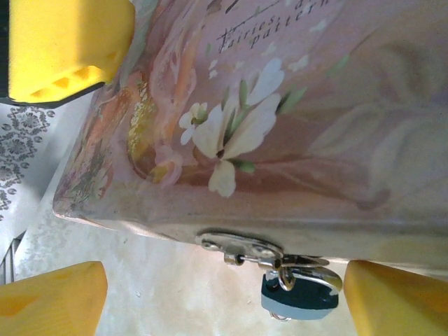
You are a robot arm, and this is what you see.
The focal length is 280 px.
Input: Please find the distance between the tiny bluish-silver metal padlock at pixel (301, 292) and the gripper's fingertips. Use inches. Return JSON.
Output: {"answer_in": 1.0}
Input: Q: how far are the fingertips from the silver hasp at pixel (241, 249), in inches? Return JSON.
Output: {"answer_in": 1.4}
